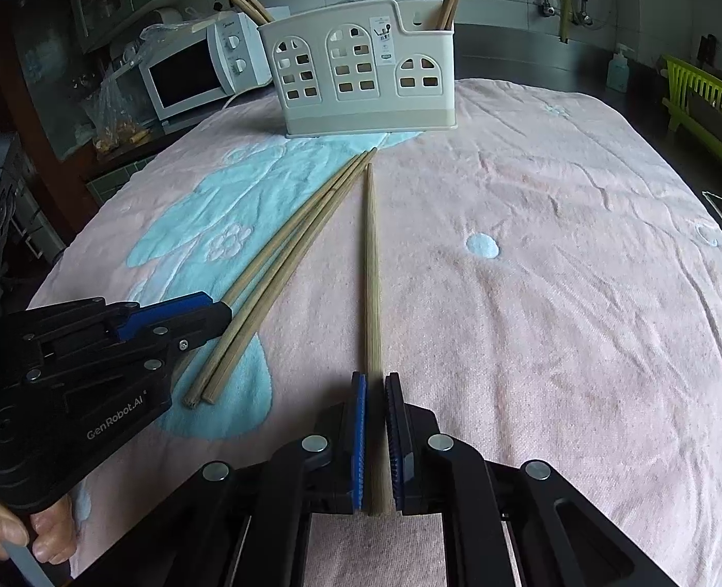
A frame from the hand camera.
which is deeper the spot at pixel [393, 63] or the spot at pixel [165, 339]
spot at pixel [393, 63]
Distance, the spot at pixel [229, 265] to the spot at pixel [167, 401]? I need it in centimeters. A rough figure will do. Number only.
12
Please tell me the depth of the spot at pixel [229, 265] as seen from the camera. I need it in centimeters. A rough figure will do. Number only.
20
